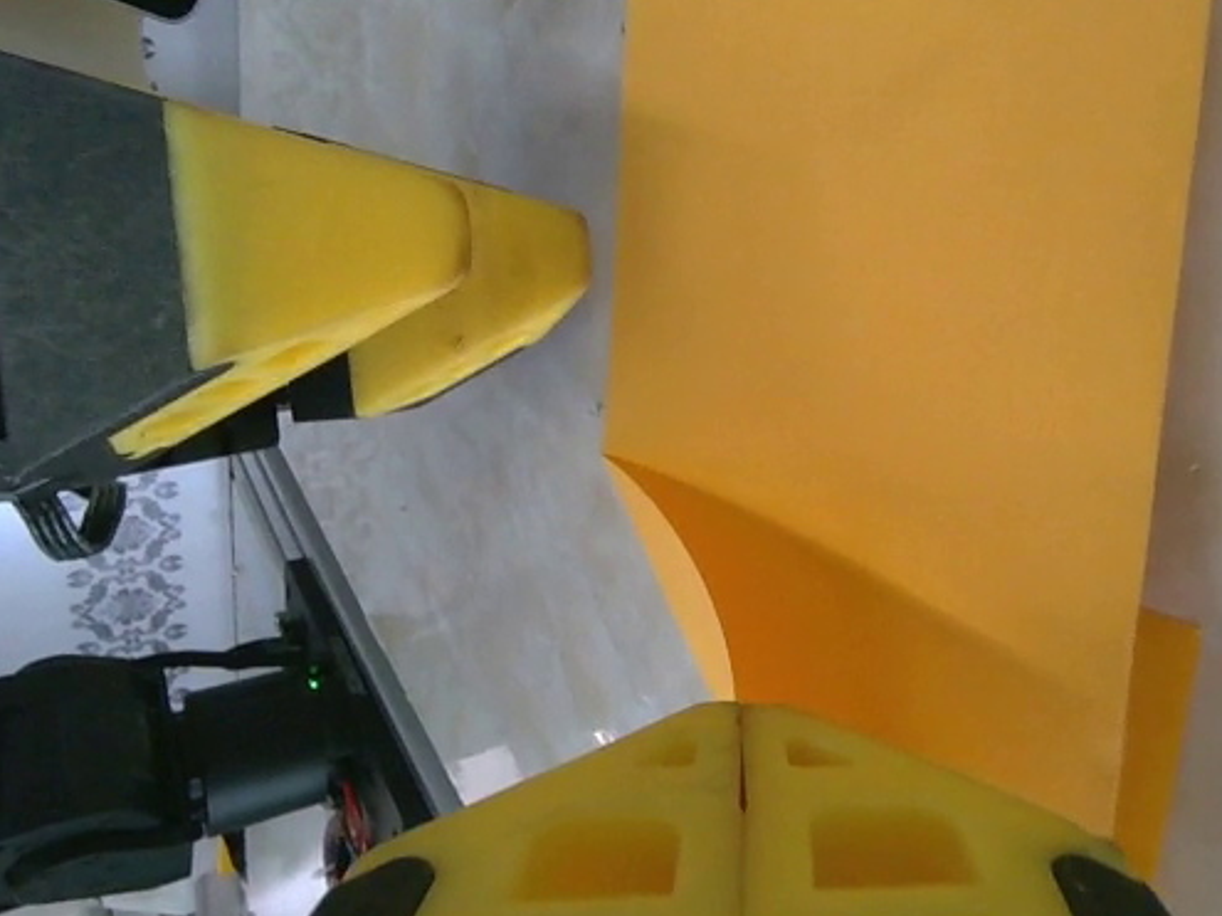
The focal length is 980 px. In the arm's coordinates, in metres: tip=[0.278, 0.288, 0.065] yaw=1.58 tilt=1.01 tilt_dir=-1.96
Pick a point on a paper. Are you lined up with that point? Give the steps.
Paper: pixel (919, 6)
Where the gripper would land if lowered vertically: (1041, 652)
Offset right in the image: about -0.022 m
Offset up in the image: about 0.082 m
Image right, in the arm's axes = (cos(yaw), sin(yaw)) = (cos(1.58), sin(1.58)) = (-0.009, 1.000)
Image up, in the arm's axes = (-sin(yaw), cos(yaw)) = (-1.000, -0.009)
Move = offset right * image right + offset up * image up = -0.022 * (-0.009, 1.000) + 0.082 * (-1.000, -0.009) = (-0.082, -0.023) m
New position = tip + move = (0.278, 0.288) + (-0.082, -0.023) = (0.196, 0.265) m
Distance to move = sqrt((-0.082)^2 + (-0.023)^2) = 0.085 m
Lined up (within 0.02 m)? 0.085 >= 0.02, so no
